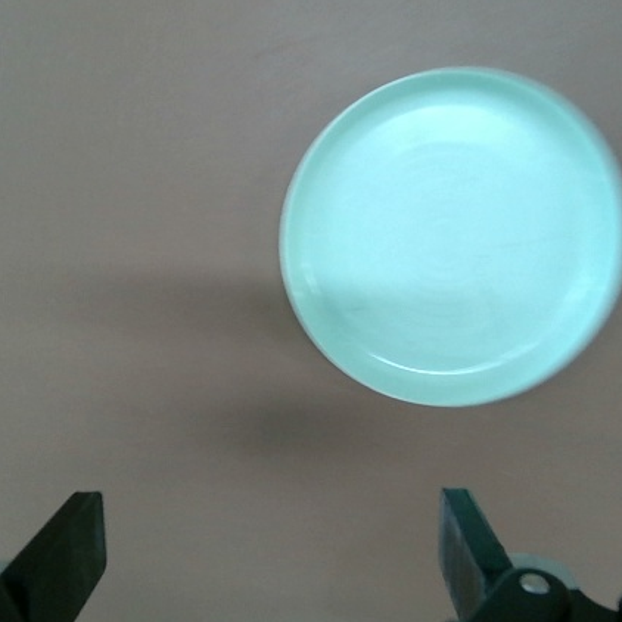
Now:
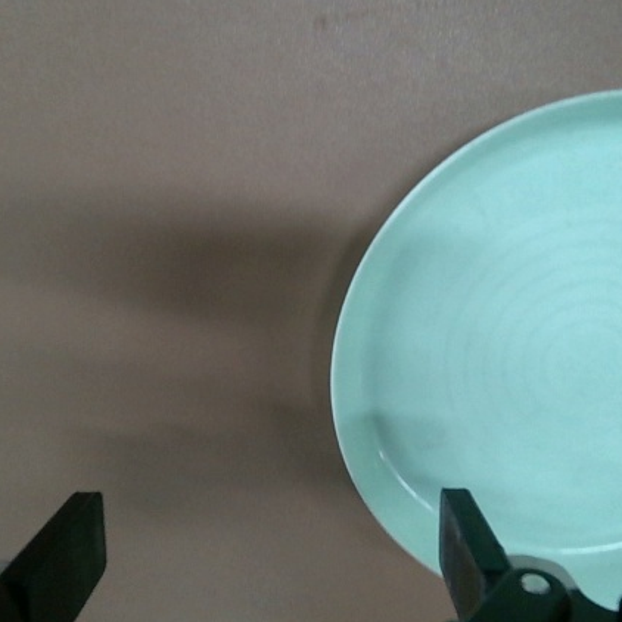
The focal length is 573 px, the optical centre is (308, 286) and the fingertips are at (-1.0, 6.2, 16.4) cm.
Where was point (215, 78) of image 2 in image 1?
[200, 95]
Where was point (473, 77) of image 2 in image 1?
[351, 74]
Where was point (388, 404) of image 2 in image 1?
[326, 280]
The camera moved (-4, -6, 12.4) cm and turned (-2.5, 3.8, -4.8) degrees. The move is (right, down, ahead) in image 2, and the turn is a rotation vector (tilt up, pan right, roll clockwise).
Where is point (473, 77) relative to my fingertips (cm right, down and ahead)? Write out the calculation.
In image 1: (351, 74)
Lens distortion: small
Corrected for the turn = (351, 74) rotated by (2.5, -3.8, 4.8) degrees = (332, 49)
Shift in x = 332 − 473 = -141 px
Pixels from centre = 332 − 308 = 24 px
Depth = (focal length × move right − pixels from centre × move ahead) ÷ shift = (573 × (-4) − 24 × 12.4) ÷ (-141) = (-2292 − 297.6) ÷ (-141) = -2589.6 ÷ (-141) = 18.4 cm
Right of the camera = (x − centre x) × depth ÷ focal length = (473 − 308) × 18.4 ÷ 573 = 5.3 cm
Down from the camera = (y − centre y) × depth ÷ focal length = (77 − 286) × 18.4 ÷ 573 = -6.7 cm
From the fingertips = (right, down, depth) − fingertips = (5.3, -6.7, 18.4) − (-1.0, 6.2, 16.4) = (6.3, -12.9, 2.0) cm
Would the fingertips close on that exact spot? no
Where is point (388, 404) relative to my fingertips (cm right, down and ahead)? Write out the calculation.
In image 1: (326, 280)
Lens distortion: small
Corrected for the turn = (326, 280) rotated by (2.5, -3.8, 4.8) degrees = (290, 255)
Shift in y = 255 − 404 = -149 px
Pixels from centre = 255 − 286 = -31 px
Depth = (focal length × move down − pixels from centre × move ahead) ÷ shift = (573 × (-6) − (-31) × 12.4) ÷ (-149) = (-3438 − (-384.4)) ÷ (-149) = -3053.6 ÷ (-149) = 20.5 cm
Right of the camera = (x − centre x) × depth ÷ focal length = (388 − 308) × 20.5 ÷ 573 = 2.9 cm
Down from the camera = (y − centre y) × depth ÷ focal length = (404 − 286) × 20.5 ÷ 573 = 4.2 cm
From the fingertips = (right, down, depth) − fingertips = (2.9, 4.2, 20.5) − (-1.0, 6.2, 16.4) = (3.9, -2.0, 4.1) cm
Would the fingertips close on that exact spot? no
